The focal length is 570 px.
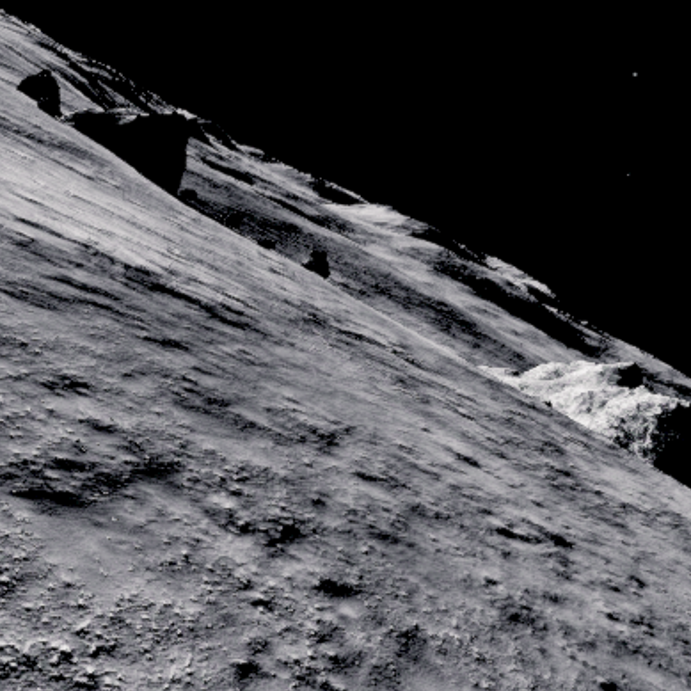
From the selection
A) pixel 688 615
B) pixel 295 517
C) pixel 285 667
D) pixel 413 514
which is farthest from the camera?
pixel 688 615

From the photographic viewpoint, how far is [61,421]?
7.81 meters

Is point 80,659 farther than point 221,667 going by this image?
No

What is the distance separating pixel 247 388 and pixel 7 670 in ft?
28.3

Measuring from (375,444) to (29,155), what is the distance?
20.4 meters

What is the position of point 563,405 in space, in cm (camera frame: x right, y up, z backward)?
(1522, -409, -4420)

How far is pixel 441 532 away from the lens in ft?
39.1

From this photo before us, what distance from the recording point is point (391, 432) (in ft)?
51.9

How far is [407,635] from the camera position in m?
8.26

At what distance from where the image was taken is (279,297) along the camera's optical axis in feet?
78.2

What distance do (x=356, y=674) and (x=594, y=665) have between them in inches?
217

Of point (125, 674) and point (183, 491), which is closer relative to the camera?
point (125, 674)

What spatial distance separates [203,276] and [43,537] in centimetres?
1518

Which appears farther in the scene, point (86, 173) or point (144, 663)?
point (86, 173)

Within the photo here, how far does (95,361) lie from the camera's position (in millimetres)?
9951

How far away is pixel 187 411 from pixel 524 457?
1429 cm

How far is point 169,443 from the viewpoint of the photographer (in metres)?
8.99

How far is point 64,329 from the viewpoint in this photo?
10.4 metres

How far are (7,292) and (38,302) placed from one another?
0.60m

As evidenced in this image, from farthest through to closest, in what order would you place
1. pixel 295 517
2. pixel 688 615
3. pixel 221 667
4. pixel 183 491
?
pixel 688 615 → pixel 295 517 → pixel 183 491 → pixel 221 667

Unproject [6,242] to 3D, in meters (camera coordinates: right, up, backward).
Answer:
(-8.28, 2.51, -12.63)

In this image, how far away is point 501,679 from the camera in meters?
8.66

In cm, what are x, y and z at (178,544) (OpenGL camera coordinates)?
(-212, -247, -708)
